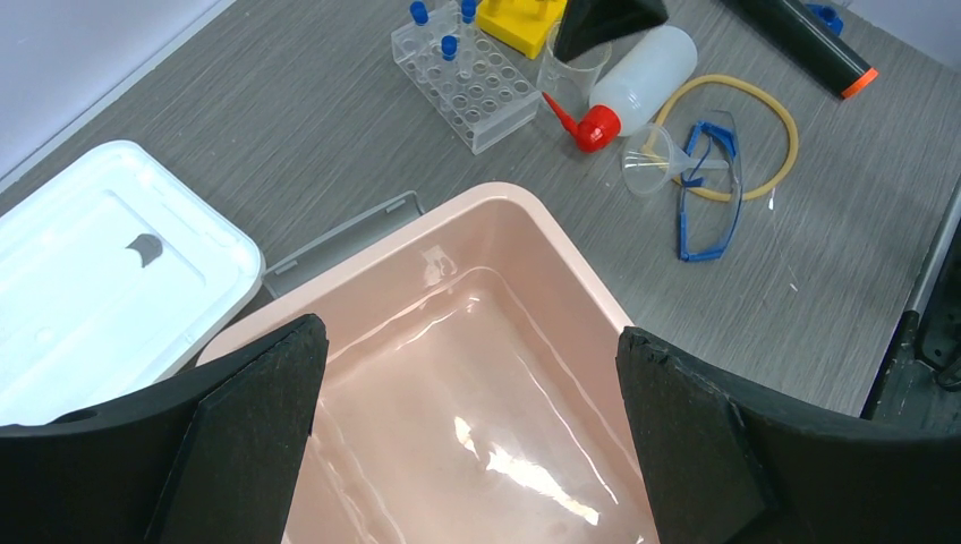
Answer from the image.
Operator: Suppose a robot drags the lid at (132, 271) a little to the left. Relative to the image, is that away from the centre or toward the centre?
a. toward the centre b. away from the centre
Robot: b. away from the centre
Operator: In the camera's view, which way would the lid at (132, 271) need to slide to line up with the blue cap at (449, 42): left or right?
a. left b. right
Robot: b. right
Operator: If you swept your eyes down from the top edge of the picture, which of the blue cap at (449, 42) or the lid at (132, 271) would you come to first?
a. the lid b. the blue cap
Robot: b. the blue cap
